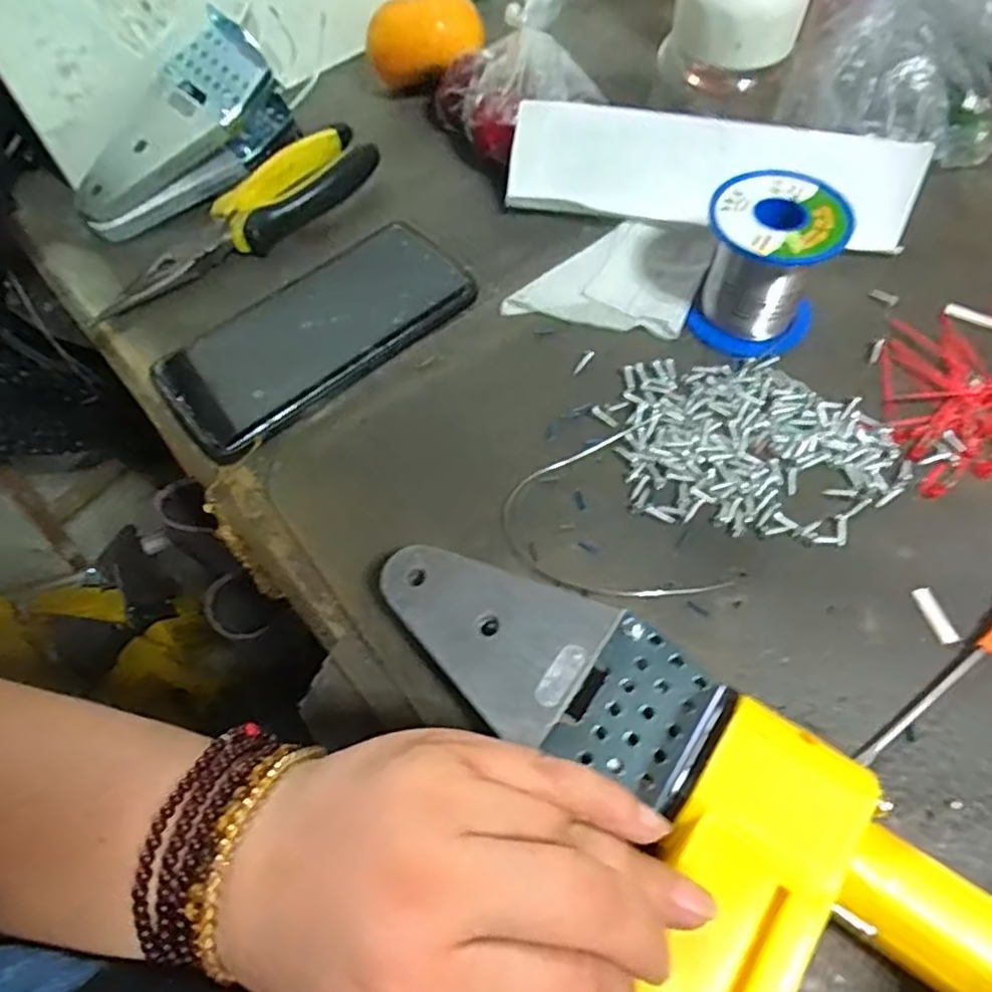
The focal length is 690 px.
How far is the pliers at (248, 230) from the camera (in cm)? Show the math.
Edge pixels: (97, 323), (364, 143)
Real size across the line of sight ≈ 18.6 cm
Size in the image = √((364 - 97)² + (323 - 143)²) = 322 px
Distance from the camera = focal length · real size / size in the image = 690 · 18.6 / 322 = 39.9 cm
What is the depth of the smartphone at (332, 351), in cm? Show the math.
Edge pixels: (179, 423), (442, 252)
Real size across the line of sight ≈ 16.5 cm
Size in the image = √((442 - 179)² + (423 - 252)²) = 314 px
Distance from the camera = focal length · real size / size in the image = 690 · 16.5 / 314 = 36.3 cm
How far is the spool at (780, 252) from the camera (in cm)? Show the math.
Edge pixels: (801, 173), (719, 351)
Real size across the line of sight ≈ 9.9 cm
Size in the image = √((801 - 719)² + (351 - 173)²) = 196 px
Distance from the camera = focal length · real size / size in the image = 690 · 9.9 / 196 = 34.9 cm
